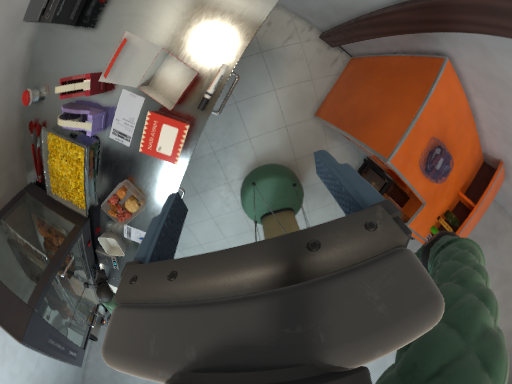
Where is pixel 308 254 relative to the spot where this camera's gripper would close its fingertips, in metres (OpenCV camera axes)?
(0.023, 0.027, -0.096)

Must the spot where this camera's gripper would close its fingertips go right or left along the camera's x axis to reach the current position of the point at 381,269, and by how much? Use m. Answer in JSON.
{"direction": "right", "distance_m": 0.041}

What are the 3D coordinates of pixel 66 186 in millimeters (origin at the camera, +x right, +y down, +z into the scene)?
(-726, -21, 501)

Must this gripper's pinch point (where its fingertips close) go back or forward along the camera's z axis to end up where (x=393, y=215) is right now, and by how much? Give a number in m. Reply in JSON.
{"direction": "back", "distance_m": 0.082}

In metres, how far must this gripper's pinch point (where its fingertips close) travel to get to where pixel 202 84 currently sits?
0.414

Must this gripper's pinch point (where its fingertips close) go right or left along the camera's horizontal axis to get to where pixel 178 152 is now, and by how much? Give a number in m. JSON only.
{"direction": "left", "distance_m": 0.195}

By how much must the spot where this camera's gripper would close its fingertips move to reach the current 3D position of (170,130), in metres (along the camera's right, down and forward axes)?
(-0.208, -0.147, 0.293)

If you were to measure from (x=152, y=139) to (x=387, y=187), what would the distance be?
155.2 centimetres

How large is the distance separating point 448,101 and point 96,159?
1.432 metres

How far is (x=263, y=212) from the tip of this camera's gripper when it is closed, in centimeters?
145.1

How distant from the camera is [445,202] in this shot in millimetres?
832

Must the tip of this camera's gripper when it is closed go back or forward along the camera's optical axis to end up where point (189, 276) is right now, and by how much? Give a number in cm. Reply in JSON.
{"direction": "back", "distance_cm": 9.2}

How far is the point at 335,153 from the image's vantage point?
1.596m

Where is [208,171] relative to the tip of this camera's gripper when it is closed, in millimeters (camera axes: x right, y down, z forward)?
(-388, -163, 1442)

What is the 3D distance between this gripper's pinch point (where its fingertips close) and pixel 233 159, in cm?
143.9

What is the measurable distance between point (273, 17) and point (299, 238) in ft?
5.073

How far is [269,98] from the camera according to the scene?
1321 millimetres

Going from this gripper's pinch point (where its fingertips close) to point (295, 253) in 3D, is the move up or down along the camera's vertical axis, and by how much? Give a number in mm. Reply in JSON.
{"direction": "down", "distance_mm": 27}

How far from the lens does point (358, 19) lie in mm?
610

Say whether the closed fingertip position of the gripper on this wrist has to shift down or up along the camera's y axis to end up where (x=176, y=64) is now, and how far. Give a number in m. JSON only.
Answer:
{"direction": "up", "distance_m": 0.319}
